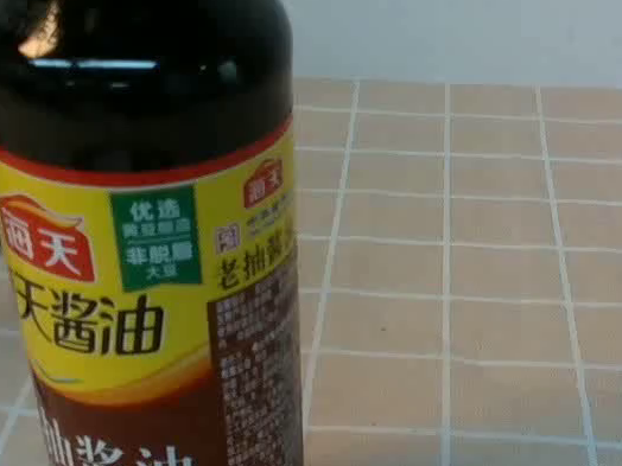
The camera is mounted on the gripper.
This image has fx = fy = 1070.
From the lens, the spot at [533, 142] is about 0.555 meters away.
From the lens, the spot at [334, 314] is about 0.434 meters away.
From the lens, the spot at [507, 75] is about 0.608 meters away.
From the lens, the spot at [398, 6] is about 0.589 meters away.
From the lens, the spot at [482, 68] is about 0.607 meters away.
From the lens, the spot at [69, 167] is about 0.193 meters away.
